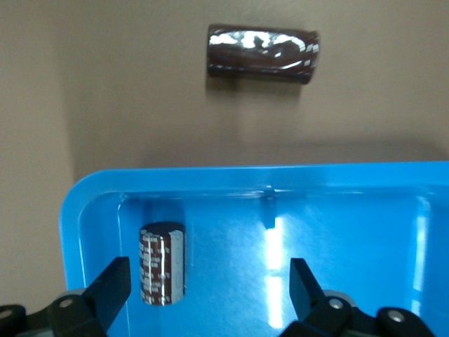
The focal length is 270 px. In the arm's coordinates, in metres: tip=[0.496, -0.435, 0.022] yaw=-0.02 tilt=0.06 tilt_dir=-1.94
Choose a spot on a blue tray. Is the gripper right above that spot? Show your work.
Blue tray: pixel (367, 225)
Where the gripper would land: (213, 252)
Error right in the picture ≈ 0.108 m
Error up in the picture ≈ 0.020 m
Picture right, in the arm's axes = (cos(yaw), sin(yaw)) = (cos(-0.02), sin(-0.02)) = (1.000, -0.020)
Picture up, in the arm's axes = (-sin(yaw), cos(yaw)) = (0.020, 1.000)
Move = error right × picture right + error up × picture up = 0.108 × (1.000, -0.020) + 0.020 × (0.020, 1.000) = (0.108, 0.018) m
New position = tip + move = (0.496, -0.435) + (0.108, 0.018) = (0.604, -0.417) m
Length of the move = √(0.108² + 0.018²) = 0.109 m
Lined up (within 0.02 m)? 0.109 ≥ 0.02, so no
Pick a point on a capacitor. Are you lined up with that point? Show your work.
Capacitor: pixel (163, 239)
Where the gripper would land: (213, 252)
Error right in the picture ≈ -0.027 m
Error up in the picture ≈ 0.022 m
Picture right, in the arm's axes = (cos(yaw), sin(yaw)) = (cos(-0.02), sin(-0.02)) = (1.000, -0.020)
Picture up, in the arm's axes = (-sin(yaw), cos(yaw)) = (0.020, 1.000)
Move = error right × picture right + error up × picture up = -0.027 × (1.000, -0.020) + 0.022 × (0.020, 1.000) = (-0.027, 0.023) m
New position = tip + move = (0.496, -0.435) + (-0.027, 0.023) = (0.469, -0.412) m
Length of the move = √((-0.027)² + 0.023²) = 0.035 m
Lined up (within 0.02 m)? 0.035 ≥ 0.02, so no
